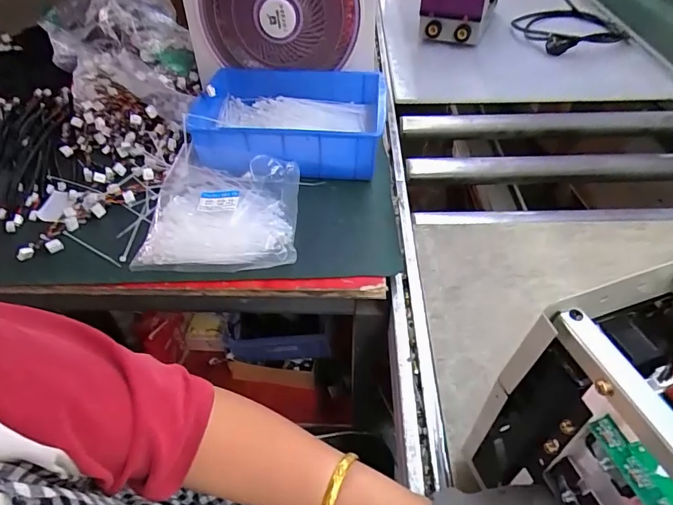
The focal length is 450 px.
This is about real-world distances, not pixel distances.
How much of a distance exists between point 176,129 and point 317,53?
271mm

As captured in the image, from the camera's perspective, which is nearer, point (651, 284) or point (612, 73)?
point (651, 284)

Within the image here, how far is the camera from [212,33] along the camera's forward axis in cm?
75.7

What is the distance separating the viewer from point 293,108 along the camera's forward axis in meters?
0.760

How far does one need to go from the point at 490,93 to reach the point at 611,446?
1.081 m

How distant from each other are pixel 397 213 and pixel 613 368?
467 millimetres

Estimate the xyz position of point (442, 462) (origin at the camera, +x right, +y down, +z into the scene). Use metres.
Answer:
(0.105, 0.207, 0.442)

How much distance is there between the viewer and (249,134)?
64.6 centimetres

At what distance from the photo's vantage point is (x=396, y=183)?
0.729m

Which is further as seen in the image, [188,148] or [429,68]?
[429,68]

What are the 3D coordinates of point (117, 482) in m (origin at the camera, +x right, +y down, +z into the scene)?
(-0.153, 0.161, 0.313)

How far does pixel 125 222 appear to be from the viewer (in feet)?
2.104

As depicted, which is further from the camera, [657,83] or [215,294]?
[657,83]

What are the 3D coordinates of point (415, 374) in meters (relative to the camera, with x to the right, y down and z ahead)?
(0.089, 0.138, 0.506)

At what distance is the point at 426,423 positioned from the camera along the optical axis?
463mm

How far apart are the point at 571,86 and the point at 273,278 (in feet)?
3.256

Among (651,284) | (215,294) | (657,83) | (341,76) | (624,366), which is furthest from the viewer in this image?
(657,83)

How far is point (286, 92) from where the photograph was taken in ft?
2.583

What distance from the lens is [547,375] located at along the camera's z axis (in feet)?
1.006

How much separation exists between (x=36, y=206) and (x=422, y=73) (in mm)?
941

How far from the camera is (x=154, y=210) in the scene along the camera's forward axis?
0.645 metres

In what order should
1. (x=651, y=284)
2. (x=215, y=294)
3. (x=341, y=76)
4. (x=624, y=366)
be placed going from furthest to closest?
(x=341, y=76)
(x=215, y=294)
(x=651, y=284)
(x=624, y=366)

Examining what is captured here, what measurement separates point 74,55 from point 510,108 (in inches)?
32.29
